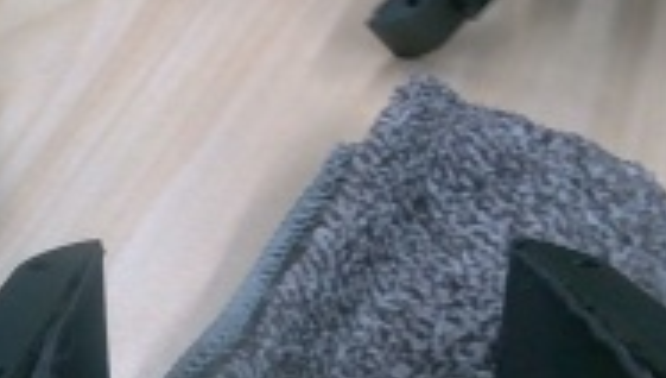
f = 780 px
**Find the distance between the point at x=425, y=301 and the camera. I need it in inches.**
about 5.3 inches

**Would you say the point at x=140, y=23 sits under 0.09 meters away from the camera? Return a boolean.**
false

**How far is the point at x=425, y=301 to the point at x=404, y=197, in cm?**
about 2.8 centimeters

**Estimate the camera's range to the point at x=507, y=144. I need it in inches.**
about 6.7 inches

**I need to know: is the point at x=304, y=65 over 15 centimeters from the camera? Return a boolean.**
true

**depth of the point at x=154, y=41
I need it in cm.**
about 20.0 centimeters

